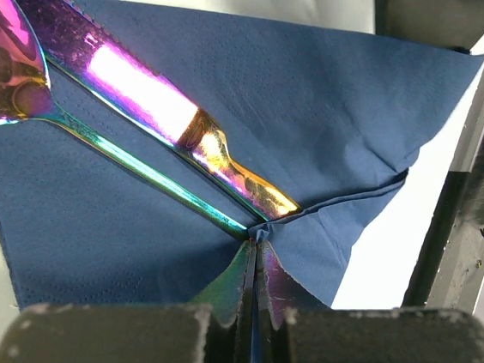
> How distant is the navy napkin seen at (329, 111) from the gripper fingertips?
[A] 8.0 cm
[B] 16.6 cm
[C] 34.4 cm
[A]
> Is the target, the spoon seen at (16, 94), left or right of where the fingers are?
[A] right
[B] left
[B]
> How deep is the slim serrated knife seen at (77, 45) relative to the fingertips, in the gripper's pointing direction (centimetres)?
2.0 cm
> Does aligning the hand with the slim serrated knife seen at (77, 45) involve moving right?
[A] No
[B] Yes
[A]
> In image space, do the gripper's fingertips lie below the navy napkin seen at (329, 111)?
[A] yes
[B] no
[A]
